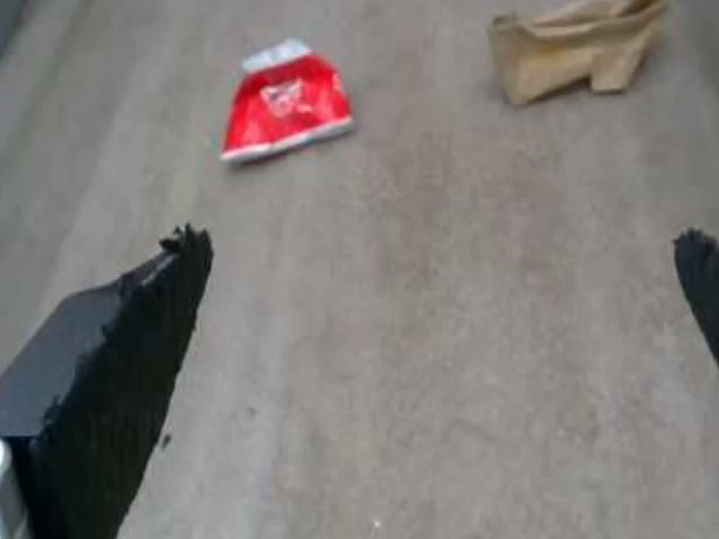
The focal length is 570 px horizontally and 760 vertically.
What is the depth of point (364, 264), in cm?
57.9
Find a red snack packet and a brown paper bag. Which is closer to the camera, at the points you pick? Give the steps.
Red snack packet: at (290, 101), depth ≈ 69.0 cm
Brown paper bag: at (597, 39), depth ≈ 60.4 cm
Depths: 60.4 < 69.0
Answer: brown paper bag
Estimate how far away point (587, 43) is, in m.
0.607
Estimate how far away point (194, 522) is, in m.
0.484
